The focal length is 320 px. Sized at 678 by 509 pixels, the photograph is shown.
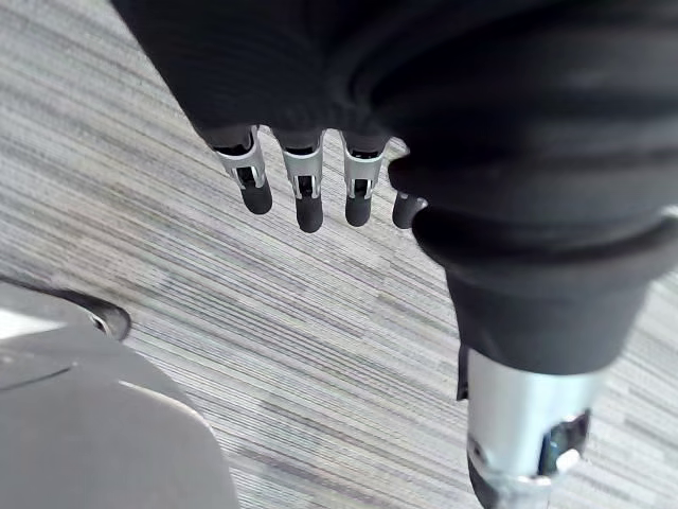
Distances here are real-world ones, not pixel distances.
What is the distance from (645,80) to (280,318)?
539mm

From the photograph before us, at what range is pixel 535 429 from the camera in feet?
0.243

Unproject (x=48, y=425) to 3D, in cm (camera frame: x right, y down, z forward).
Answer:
(-16.3, 8.8, 17.3)

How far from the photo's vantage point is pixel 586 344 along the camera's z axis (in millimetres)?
63

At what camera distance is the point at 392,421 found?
1.910ft

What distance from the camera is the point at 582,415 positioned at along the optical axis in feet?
0.241

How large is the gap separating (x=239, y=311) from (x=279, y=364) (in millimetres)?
111

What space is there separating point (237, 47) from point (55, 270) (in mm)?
554

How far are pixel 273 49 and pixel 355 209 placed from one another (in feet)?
0.425

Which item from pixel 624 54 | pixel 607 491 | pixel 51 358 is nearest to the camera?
pixel 624 54

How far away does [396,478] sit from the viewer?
576 millimetres

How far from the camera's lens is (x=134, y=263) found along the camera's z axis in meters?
0.485

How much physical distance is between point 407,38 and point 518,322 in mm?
55

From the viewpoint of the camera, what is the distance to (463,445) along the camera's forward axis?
61.3cm

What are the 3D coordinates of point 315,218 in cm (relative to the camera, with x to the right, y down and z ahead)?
(-2.1, -2.9, 20.5)

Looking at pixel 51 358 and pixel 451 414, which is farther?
pixel 451 414

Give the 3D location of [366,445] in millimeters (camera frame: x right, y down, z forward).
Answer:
(32, 321, 568)

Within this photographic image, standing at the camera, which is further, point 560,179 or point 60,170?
point 60,170

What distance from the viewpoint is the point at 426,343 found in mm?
611

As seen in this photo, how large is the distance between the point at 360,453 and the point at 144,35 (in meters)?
0.628

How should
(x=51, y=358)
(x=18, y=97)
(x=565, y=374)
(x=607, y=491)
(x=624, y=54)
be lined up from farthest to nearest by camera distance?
(x=607, y=491) > (x=18, y=97) > (x=51, y=358) > (x=565, y=374) > (x=624, y=54)

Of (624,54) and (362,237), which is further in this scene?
(362,237)

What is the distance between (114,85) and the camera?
1.650 feet
